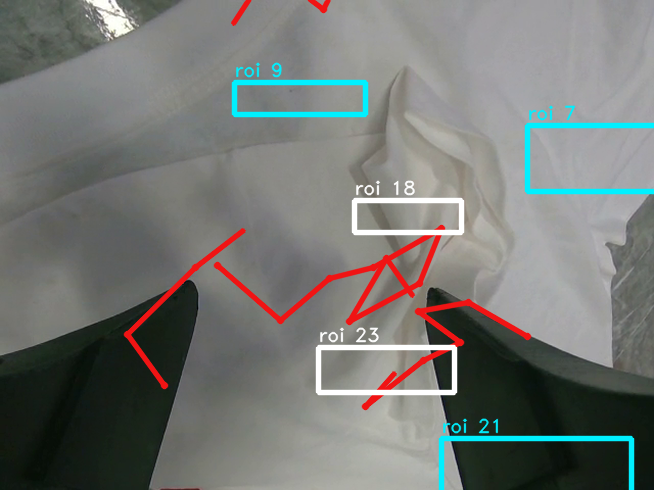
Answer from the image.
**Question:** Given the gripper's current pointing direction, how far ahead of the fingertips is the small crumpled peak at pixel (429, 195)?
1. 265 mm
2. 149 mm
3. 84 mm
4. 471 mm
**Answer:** 3.

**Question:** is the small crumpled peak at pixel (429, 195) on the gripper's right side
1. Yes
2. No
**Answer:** 1.

